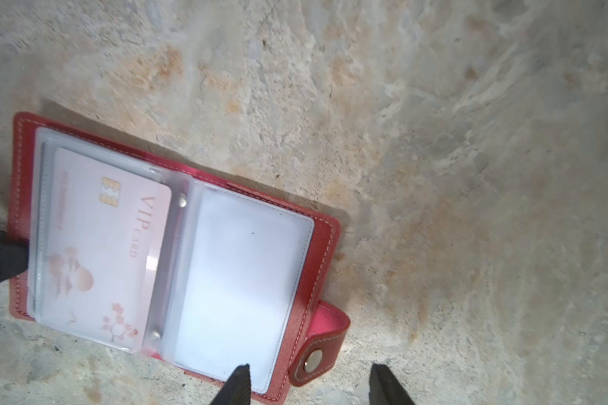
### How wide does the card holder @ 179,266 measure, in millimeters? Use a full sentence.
The physical width of the card holder @ 179,266 comes out to 103 mm.

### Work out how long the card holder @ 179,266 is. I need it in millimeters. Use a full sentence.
The object referred to as the card holder @ 179,266 is roughly 188 mm long.

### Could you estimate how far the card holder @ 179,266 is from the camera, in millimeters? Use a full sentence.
The card holder @ 179,266 sits 136 mm from the camera.

